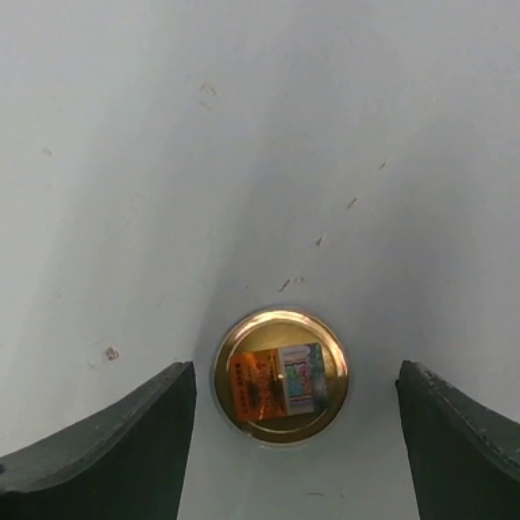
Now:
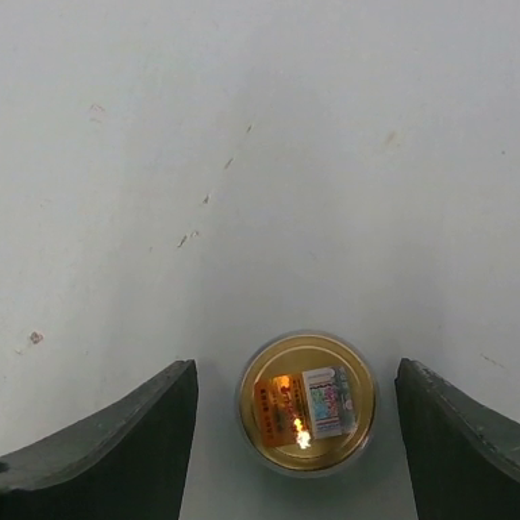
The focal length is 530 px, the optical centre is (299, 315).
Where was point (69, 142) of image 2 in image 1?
[171, 127]
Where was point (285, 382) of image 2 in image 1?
moved
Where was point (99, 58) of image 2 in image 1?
[219, 22]
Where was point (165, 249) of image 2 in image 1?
[264, 289]
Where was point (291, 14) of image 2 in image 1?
[459, 22]
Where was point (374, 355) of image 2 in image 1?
hidden
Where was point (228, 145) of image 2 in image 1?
[355, 180]
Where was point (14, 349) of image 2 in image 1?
[87, 360]
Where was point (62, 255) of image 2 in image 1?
[149, 267]
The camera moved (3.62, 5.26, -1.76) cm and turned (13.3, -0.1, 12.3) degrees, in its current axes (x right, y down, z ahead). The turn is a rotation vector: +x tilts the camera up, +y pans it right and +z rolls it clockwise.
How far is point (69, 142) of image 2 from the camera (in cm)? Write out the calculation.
In image 1: (171, 127)
Lens distortion: small
With the camera's turn undone = (171, 127) rotated by (-13.3, 0.1, -12.3) degrees = (155, 286)
Disparity in y = 286 - 142 = 144 px
Pixels from centre = 286 - 315 = -29 px
Depth = (focal length × move down - pixels from centre × move ahead) / disparity = (530 × 5.26 - (-29) × (-1.76)) / 144 = (2787.8 - 51.04) / 144 = 2736.76 / 144 = 19.0 cm
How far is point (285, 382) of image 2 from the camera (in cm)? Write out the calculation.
In image 1: it moved, so can't triangulate
Estimated depth ≈ 14.9 cm
